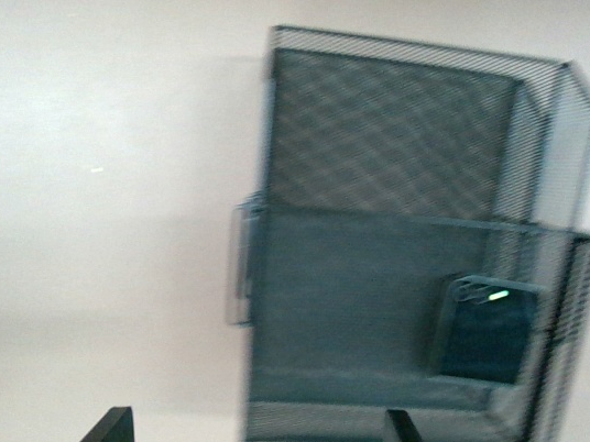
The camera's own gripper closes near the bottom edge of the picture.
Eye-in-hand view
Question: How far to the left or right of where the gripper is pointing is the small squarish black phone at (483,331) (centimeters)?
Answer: right by 15.6

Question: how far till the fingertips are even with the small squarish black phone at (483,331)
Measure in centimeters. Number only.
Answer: 15.2

